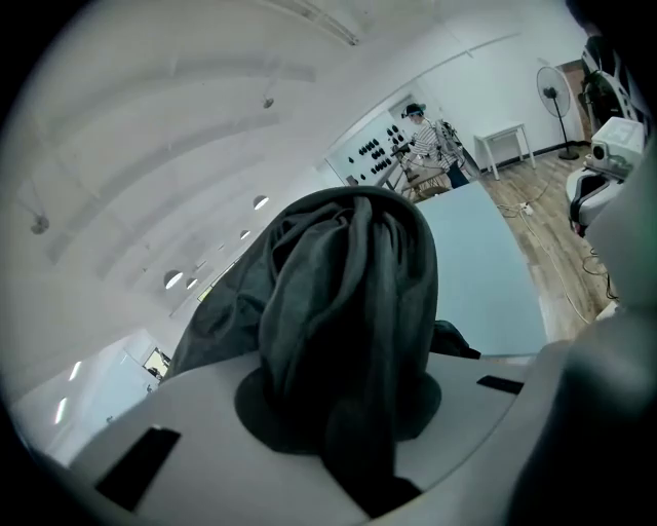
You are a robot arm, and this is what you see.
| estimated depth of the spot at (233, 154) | 3.08 metres |
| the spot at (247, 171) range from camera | 4.03 metres |
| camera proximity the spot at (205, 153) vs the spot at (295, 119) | The spot at (205, 153) |
